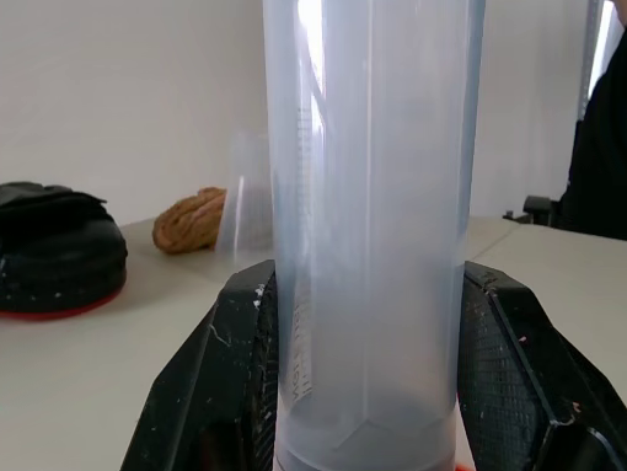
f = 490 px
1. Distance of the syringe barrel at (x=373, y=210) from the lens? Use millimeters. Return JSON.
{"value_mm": 80}
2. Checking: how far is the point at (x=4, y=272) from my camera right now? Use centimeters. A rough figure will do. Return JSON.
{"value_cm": 34}
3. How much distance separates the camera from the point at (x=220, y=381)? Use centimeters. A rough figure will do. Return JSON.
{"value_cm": 6}
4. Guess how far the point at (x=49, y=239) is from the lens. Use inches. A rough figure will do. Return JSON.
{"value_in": 15}
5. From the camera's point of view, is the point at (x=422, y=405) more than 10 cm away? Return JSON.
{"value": false}
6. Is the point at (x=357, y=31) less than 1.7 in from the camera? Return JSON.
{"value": false}
